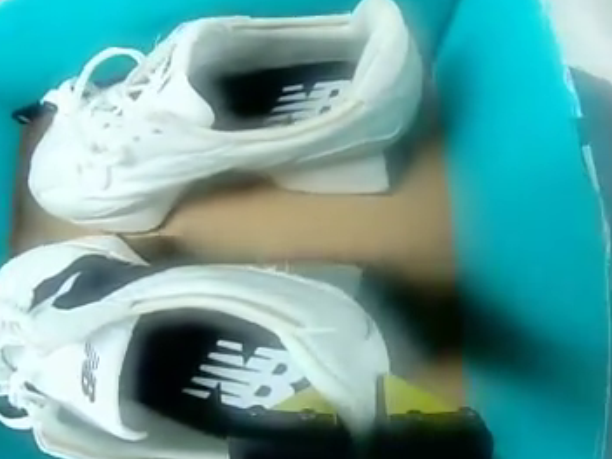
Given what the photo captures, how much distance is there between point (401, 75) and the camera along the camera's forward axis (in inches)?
5.87

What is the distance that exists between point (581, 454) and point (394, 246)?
0.175 meters

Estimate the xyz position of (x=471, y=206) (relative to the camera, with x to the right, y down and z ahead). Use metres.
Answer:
(0.098, -0.014, 0.203)

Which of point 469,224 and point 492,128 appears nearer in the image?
point 492,128

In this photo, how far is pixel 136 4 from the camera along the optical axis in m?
0.176

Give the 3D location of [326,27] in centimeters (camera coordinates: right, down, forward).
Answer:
(0.7, -10.7, 17.5)

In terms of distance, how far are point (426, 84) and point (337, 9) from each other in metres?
0.098

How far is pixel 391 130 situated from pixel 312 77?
0.227ft

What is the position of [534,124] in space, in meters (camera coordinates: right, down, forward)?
(0.089, -0.043, 0.122)

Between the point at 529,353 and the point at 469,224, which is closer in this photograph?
the point at 529,353

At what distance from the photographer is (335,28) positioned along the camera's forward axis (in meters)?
0.174

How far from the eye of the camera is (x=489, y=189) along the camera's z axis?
17.5cm

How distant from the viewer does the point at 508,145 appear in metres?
0.148

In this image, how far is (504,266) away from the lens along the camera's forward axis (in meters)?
0.161

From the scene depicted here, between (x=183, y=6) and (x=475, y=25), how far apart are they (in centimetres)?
16.7

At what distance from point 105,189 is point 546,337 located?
0.243 meters

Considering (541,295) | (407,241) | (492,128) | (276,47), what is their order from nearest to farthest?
(541,295)
(492,128)
(276,47)
(407,241)

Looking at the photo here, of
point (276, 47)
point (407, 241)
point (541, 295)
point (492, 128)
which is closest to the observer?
point (541, 295)

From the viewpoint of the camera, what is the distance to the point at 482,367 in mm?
193

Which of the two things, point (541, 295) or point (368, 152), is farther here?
point (368, 152)

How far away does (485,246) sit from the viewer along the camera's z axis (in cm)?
18.5

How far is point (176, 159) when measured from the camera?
0.172 m

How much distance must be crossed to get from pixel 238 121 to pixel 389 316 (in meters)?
0.161
